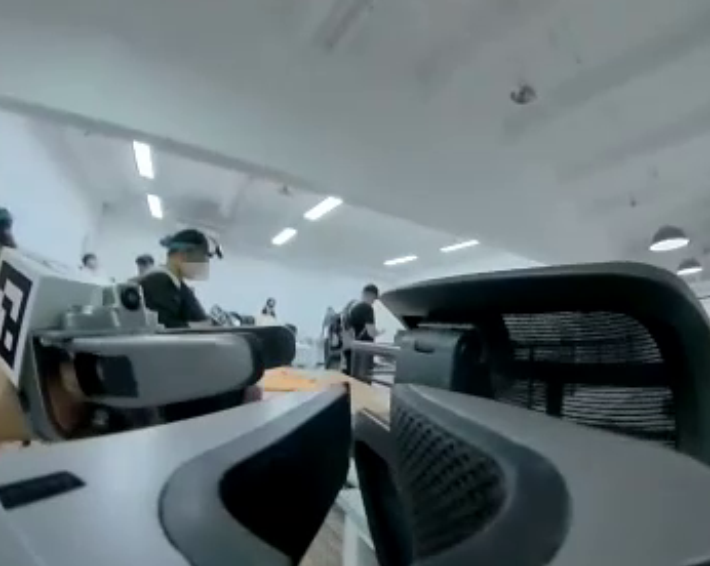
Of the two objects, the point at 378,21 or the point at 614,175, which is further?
the point at 614,175

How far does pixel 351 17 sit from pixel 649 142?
4.752m

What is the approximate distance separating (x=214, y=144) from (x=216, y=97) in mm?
476

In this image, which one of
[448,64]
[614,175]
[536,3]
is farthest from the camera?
[614,175]

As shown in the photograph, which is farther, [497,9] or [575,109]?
[575,109]

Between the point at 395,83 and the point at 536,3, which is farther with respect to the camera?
the point at 395,83

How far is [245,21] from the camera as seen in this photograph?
2.410m

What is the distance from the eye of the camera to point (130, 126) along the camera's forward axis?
2018 mm

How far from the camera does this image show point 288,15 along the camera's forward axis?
2437mm

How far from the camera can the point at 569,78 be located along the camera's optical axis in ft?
9.446

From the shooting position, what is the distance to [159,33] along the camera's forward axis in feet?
6.645

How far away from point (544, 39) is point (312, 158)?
3.012m

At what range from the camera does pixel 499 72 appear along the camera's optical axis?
9.940 ft

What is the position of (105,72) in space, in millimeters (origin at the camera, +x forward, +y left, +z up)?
(1847, 2170, 1685)

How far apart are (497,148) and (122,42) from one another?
16.463 ft

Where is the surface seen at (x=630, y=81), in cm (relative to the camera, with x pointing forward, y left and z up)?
(258.7, -356.6, 243.2)

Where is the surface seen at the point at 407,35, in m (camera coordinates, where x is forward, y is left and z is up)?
(2.691, -0.567, 2.677)

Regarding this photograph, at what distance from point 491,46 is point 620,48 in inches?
65.01

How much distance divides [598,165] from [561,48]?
7.751 feet

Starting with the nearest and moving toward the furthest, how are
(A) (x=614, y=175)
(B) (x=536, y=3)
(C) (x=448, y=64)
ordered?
(B) (x=536, y=3), (C) (x=448, y=64), (A) (x=614, y=175)

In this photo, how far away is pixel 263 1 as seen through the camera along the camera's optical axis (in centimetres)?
225.7

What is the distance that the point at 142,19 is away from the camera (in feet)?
6.302

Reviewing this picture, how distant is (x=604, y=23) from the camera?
2077 millimetres
